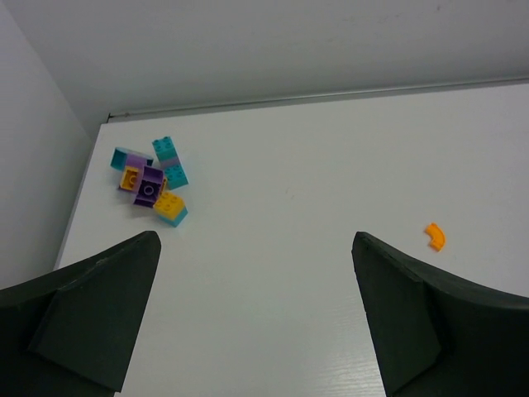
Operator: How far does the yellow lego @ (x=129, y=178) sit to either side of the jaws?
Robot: Left 20.4 centimetres.
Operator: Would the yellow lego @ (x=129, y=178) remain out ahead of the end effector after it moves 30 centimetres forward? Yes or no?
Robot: No.
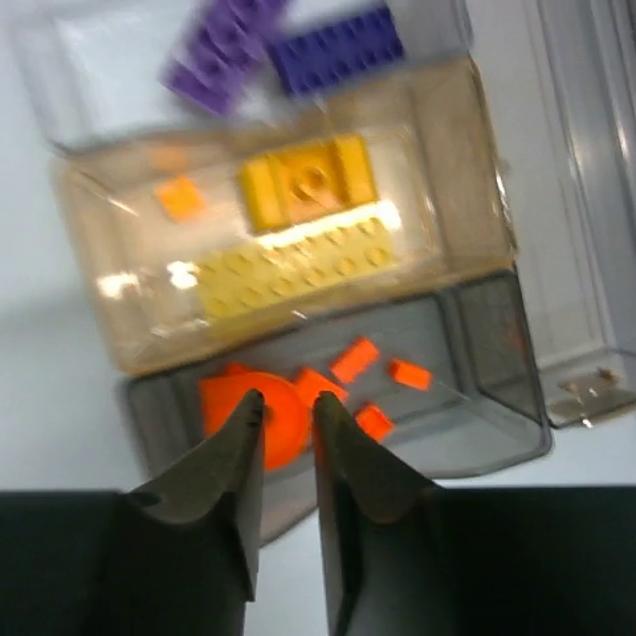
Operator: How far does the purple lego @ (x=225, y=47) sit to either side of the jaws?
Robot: Left 2.6 centimetres.
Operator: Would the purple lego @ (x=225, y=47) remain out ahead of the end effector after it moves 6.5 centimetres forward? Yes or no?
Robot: Yes.
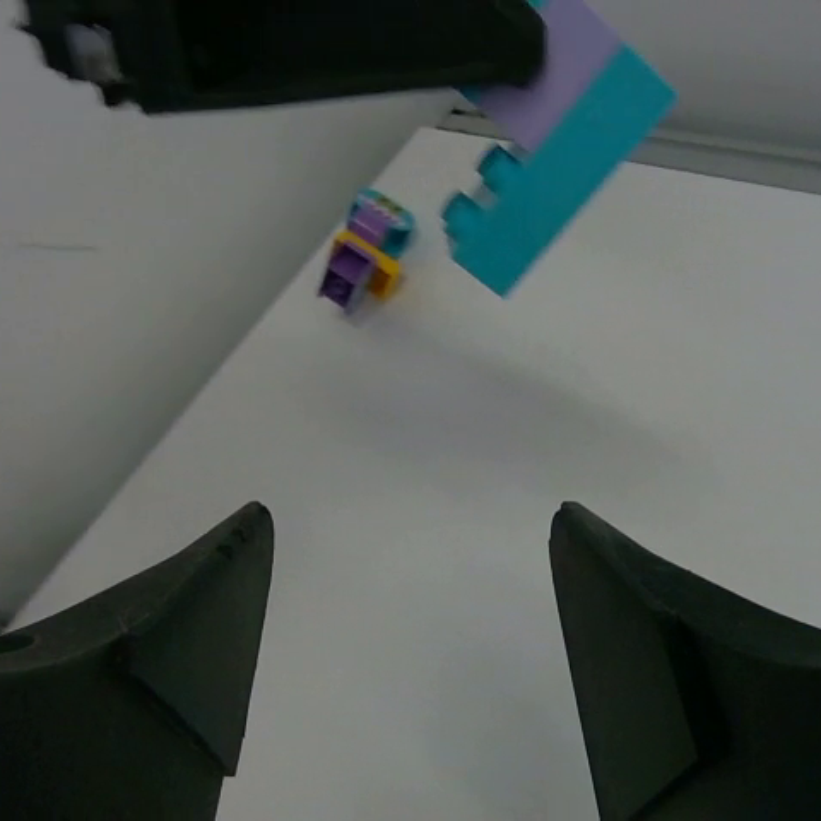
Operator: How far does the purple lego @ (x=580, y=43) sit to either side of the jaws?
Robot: Right 3.9 centimetres.
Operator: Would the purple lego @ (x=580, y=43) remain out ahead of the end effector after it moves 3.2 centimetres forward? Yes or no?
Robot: Yes.
